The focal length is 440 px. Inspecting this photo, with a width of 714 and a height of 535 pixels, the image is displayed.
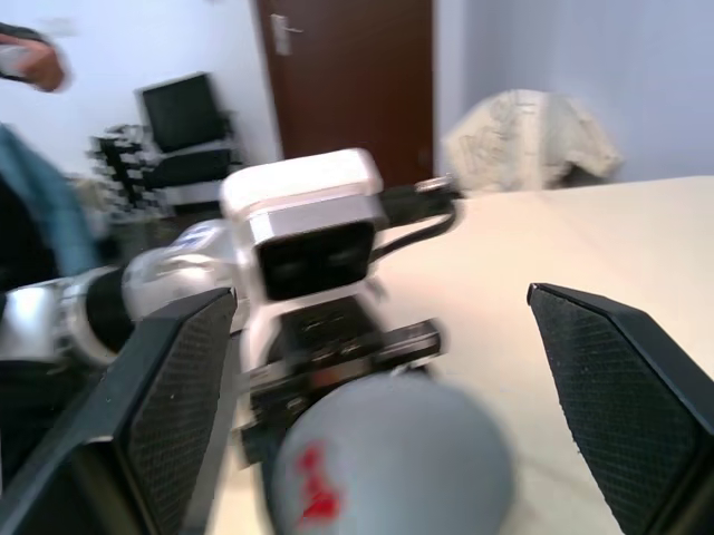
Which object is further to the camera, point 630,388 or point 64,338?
point 64,338

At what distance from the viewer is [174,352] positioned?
0.07 metres

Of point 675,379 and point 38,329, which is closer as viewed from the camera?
point 675,379

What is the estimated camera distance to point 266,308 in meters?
0.17

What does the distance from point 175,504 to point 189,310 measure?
3.2 cm

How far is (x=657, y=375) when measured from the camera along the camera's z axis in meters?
0.06

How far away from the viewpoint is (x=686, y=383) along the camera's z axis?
61mm

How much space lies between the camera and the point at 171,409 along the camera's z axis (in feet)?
0.22

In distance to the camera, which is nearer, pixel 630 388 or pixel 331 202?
pixel 630 388

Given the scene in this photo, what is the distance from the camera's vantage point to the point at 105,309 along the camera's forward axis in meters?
0.28

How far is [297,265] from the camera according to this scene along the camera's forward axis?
0.499 feet

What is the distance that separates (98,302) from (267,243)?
19.5cm

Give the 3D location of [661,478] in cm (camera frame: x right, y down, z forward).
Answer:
(4.3, 3.1, 6.1)

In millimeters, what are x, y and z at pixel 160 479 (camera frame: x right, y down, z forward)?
(-28, 31, 62)

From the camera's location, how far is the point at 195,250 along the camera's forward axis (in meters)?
0.26

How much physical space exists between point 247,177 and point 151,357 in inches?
3.87

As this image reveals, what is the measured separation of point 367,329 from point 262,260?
0.05 metres
